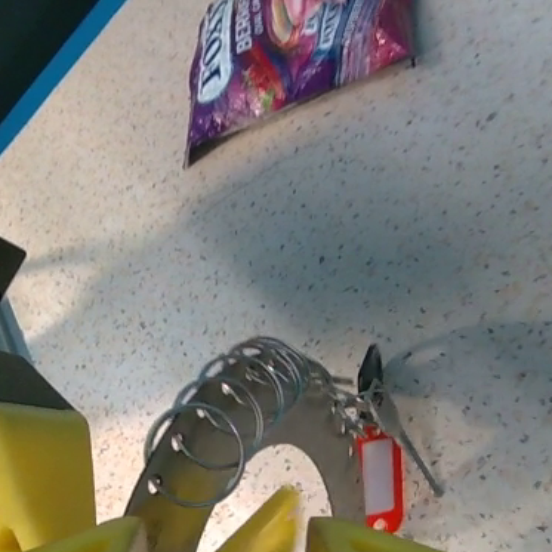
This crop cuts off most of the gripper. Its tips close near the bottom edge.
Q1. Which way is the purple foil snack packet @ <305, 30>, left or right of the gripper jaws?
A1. Right.

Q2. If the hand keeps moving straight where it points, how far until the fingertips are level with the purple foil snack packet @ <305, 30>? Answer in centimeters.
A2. 30.3 cm.

